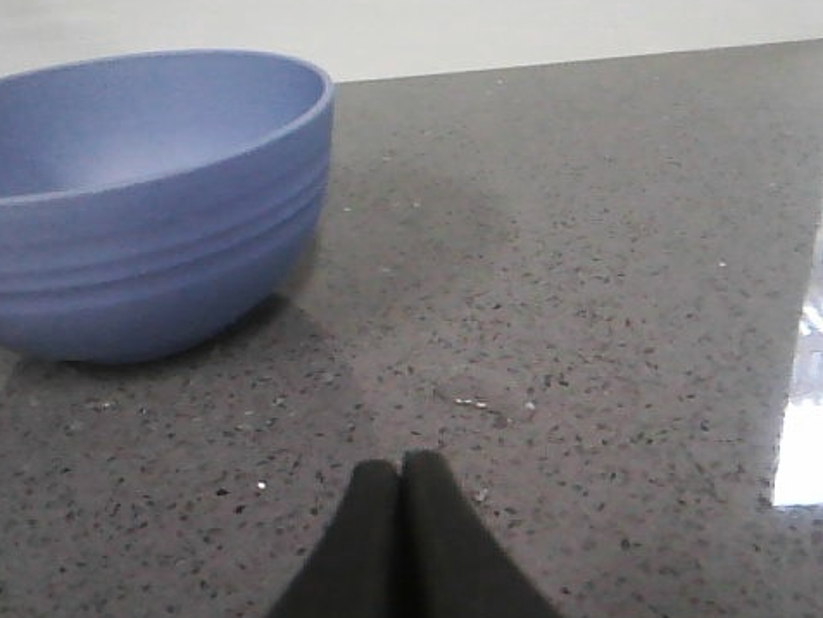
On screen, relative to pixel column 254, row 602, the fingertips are higher.
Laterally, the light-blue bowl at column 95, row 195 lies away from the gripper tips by 7.3 centimeters to the left.
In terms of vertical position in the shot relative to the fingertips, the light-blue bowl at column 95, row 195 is further up.
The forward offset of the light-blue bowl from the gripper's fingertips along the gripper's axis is 10.0 centimeters.
